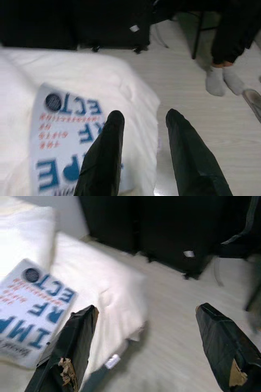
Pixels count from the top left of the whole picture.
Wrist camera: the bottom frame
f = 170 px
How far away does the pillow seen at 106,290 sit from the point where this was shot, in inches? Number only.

18.3

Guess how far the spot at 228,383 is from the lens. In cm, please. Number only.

7.1

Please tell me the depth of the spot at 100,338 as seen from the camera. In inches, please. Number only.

16.4

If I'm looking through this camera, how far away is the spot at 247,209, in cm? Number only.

98.9

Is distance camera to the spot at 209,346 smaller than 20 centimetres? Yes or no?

Yes.

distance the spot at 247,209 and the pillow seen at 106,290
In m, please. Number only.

1.042

